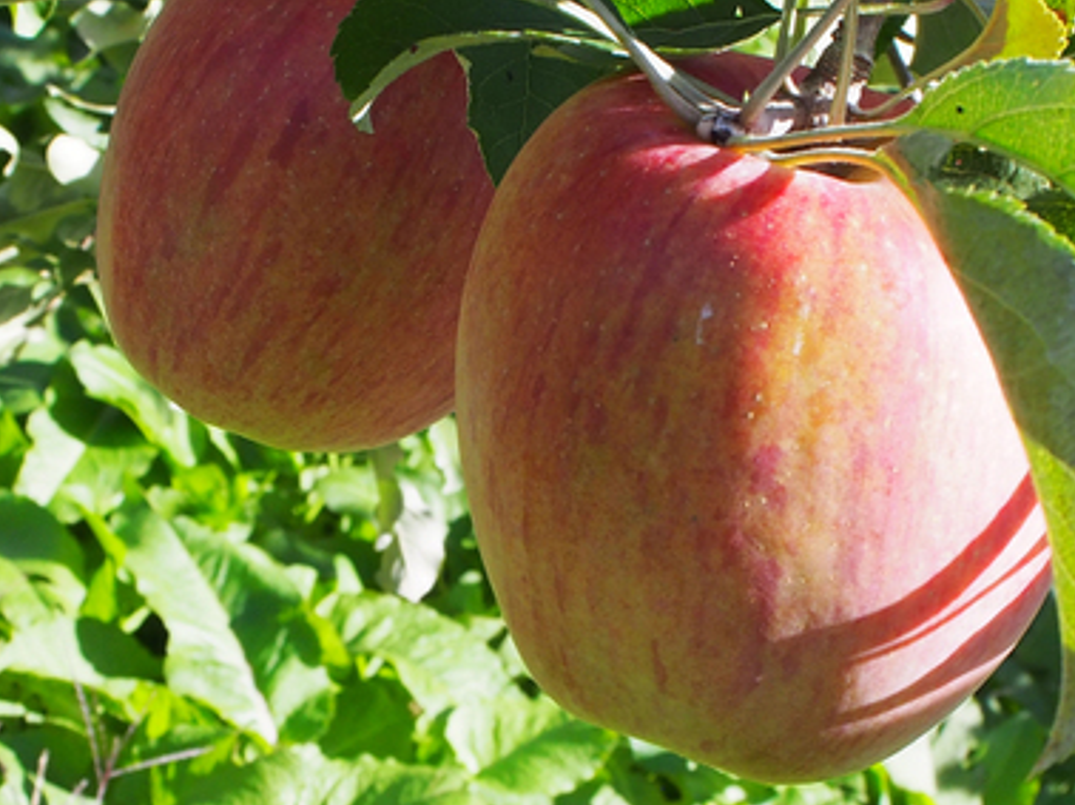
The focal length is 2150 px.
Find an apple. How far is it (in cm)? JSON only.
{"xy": [737, 448], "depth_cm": 26.5}
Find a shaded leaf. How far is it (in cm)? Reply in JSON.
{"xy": [1067, 453], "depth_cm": 23.3}
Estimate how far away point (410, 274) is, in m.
0.334
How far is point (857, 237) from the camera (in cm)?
27.1
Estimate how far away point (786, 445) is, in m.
0.266
